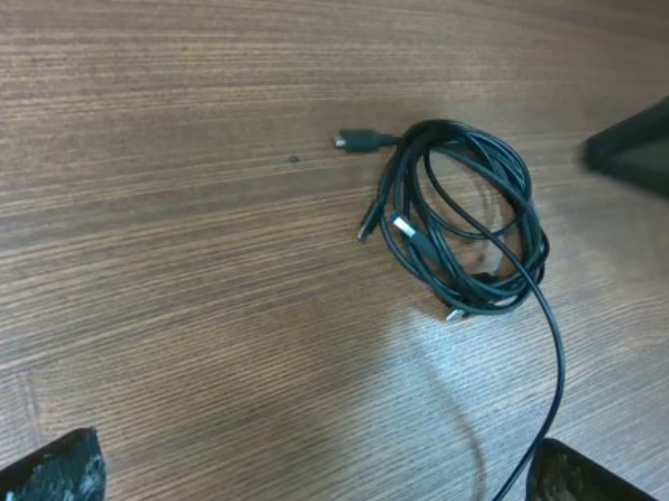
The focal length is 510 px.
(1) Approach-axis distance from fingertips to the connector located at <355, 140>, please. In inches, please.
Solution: Around 8.9 inches to go.
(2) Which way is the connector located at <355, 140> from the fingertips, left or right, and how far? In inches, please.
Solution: About 0.7 inches right.
